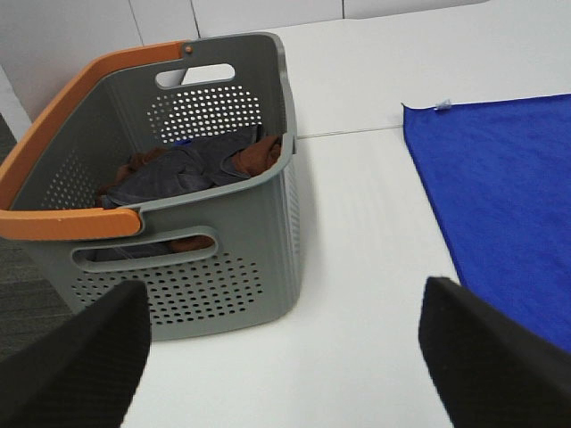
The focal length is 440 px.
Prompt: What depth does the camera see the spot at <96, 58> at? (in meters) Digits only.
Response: 0.61

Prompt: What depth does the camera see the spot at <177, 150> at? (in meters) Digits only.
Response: 0.62

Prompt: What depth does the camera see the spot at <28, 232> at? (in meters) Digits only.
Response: 0.34

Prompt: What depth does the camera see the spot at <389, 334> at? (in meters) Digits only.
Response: 0.43

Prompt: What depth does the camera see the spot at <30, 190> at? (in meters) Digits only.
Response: 0.42

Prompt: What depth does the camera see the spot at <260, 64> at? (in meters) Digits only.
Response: 0.62

